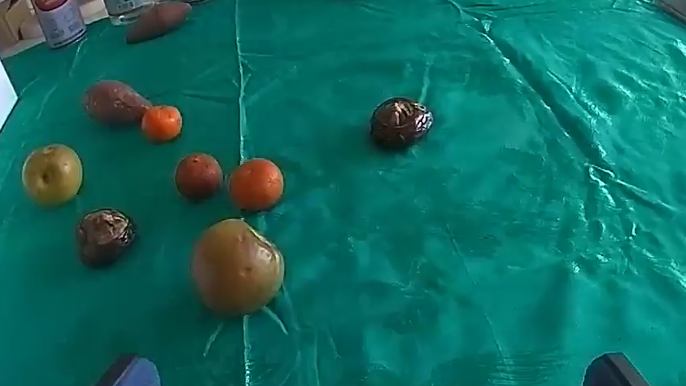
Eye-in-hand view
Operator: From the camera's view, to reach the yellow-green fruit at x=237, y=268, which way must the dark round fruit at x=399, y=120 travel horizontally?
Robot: Left.
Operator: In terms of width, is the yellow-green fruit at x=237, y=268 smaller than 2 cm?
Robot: No.
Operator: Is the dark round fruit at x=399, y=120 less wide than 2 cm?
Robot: No.
